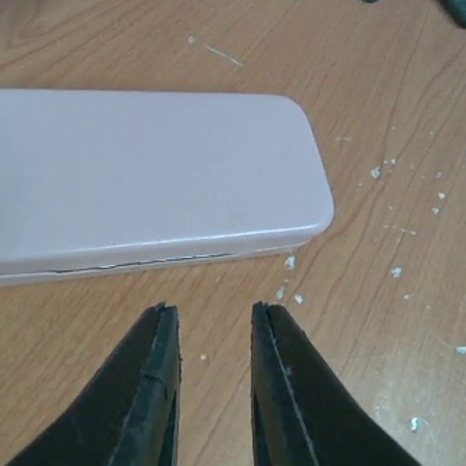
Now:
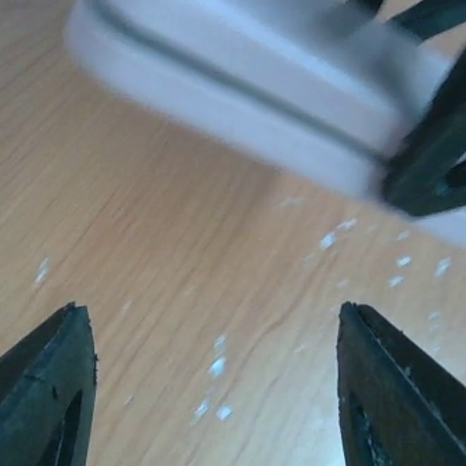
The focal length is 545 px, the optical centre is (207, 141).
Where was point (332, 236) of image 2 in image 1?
[378, 169]
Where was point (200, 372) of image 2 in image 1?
[276, 265]
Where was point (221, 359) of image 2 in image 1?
[292, 257]
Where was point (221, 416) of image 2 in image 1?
[297, 300]
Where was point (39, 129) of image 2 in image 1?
[132, 65]
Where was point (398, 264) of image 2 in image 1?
[437, 197]
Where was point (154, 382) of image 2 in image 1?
[239, 267]
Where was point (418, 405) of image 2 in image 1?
on the gripper
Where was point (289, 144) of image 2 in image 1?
moved
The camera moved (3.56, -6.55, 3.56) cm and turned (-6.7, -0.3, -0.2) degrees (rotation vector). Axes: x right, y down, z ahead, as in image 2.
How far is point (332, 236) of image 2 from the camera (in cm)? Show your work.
Same point in image 1: (378, 169)
Lens distortion: small
With the camera's turn undone = (378, 169) rotated by (6.7, 0.3, 0.2) degrees = (381, 106)
Disparity in y = 106 - 236 = -130 px
Pixels from centre = 106 - 141 = -35 px
Depth = (focal length × move down - pixels from centre × move ahead) / disparity = (545 × (-6.55) - (-35) × 3.56) / (-130) = (-3569.75 - (-124.6)) / (-130) = -3445.15 / (-130) = 26.5 cm
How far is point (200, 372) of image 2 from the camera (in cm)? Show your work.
Same point in image 1: (276, 265)
Lens distortion: small
With the camera's turn undone = (276, 265) rotated by (6.7, 0.3, 0.2) degrees = (277, 200)
Disparity in y = 200 - 372 = -172 px
Pixels from centre = 200 - 141 = 59 px
Depth = (focal length × move down - pixels from centre × move ahead) / disparity = (545 × (-6.55) - 59 × 3.56) / (-172) = (-3569.75 - 210.04) / (-172) = -3779.79 / (-172) = 22.0 cm
